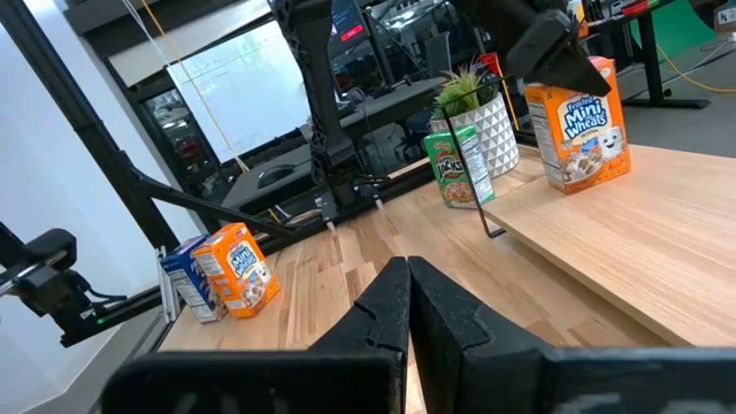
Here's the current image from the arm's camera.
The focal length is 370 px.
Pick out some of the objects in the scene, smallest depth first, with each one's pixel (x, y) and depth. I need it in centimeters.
1. light wooden board: [657, 240]; 28.9 cm
2. blue cereal box: [179, 265]; 54.7 cm
3. green snack box: [453, 181]; 58.7 cm
4. light wooden board: [320, 276]; 58.7 cm
5. white textured planter: [492, 124]; 62.6 cm
6. green succulent plant: [460, 94]; 63.5 cm
7. black computer mouse: [274, 174]; 117.6 cm
8. whiteboard: [252, 83]; 276.9 cm

